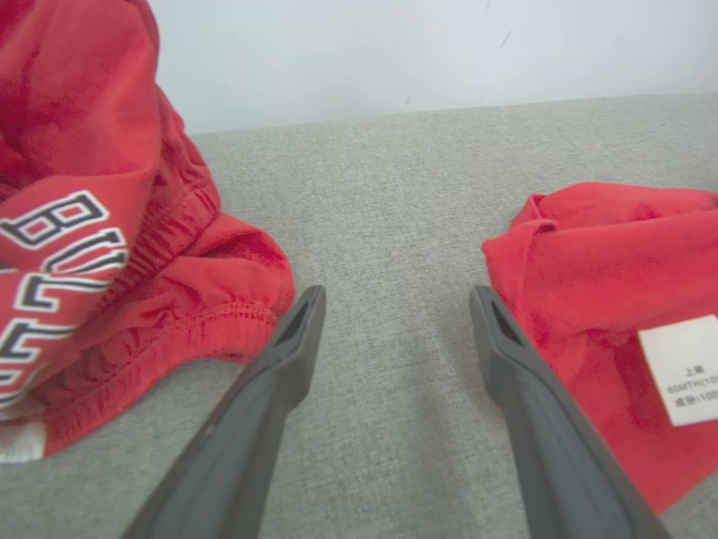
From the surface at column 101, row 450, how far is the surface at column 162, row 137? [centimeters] 10.6
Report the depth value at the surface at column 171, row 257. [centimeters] 13.3
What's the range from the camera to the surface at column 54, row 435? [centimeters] 12.2
